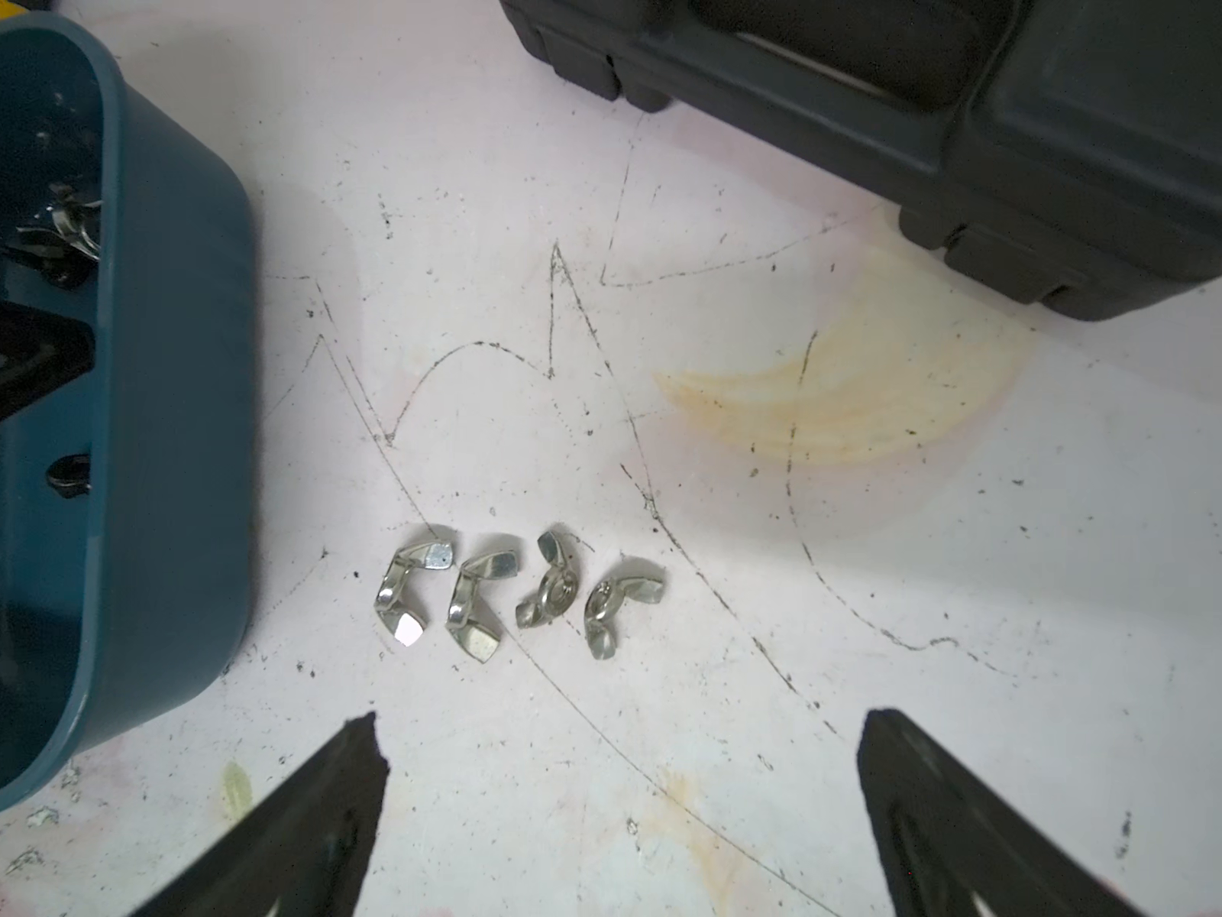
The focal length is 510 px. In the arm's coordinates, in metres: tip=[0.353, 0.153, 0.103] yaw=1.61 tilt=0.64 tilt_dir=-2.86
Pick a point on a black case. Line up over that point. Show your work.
Black case: pixel (1097, 144)
Where the gripper would land: (664, 643)
Gap right in the image: about 0.103 m
Gap up in the image: about 0.115 m
Image right, in the arm's axes = (cos(yaw), sin(yaw)) = (cos(1.61), sin(1.61)) = (-0.039, 0.999)
Image up, in the arm's axes = (-sin(yaw), cos(yaw)) = (-0.999, -0.039)
Move = gap right * image right + gap up * image up = 0.103 * (-0.039, 0.999) + 0.115 * (-0.999, -0.039) = (-0.119, 0.098) m
Goal = tip + move = (0.353, 0.153) + (-0.119, 0.098) = (0.234, 0.251) m
Length of the move = sqrt((-0.119)^2 + 0.098^2) = 0.154 m
Lined up before the move (within 0.02 m)? 0.154 >= 0.02, so no
